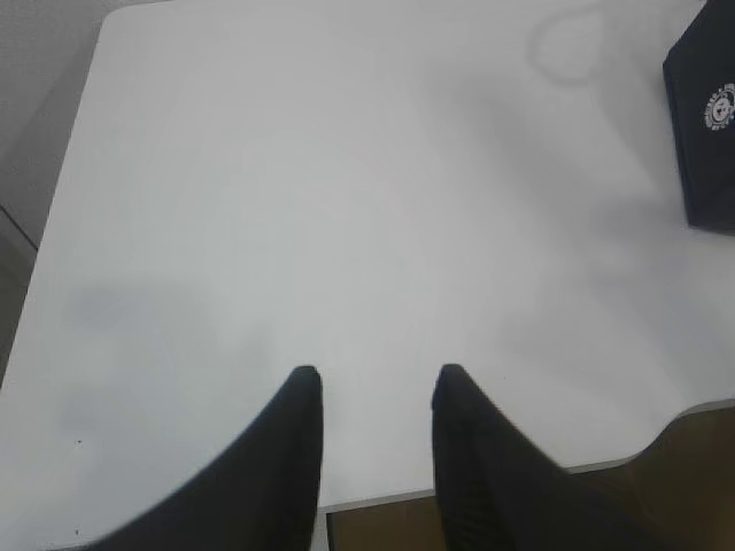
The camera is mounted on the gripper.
Of the pair the surface at x=95, y=482 and the surface at x=364, y=274, the one farther out is the surface at x=364, y=274.
The distance between the lens and the small round white emblem at x=720, y=106 is 0.431 m.
In this image, the depth of the surface at x=192, y=419 is roughly 0.390 m.
Seen from the camera, the surface at x=364, y=324 lies at a depth of 0.425 m.
